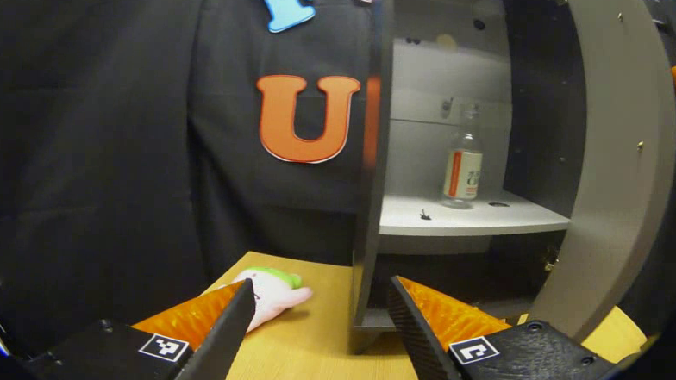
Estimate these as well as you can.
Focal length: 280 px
(1) What's the camera's distance to point <227, 77> (cm)? Leave out the unit.
Solution: 70.5
(2) farther from camera: point <221, 202> or point <494, 53>?
Solution: point <221, 202>
(3) For this image, is point <234, 221> less than 40 cm away from the camera?
Solution: No.
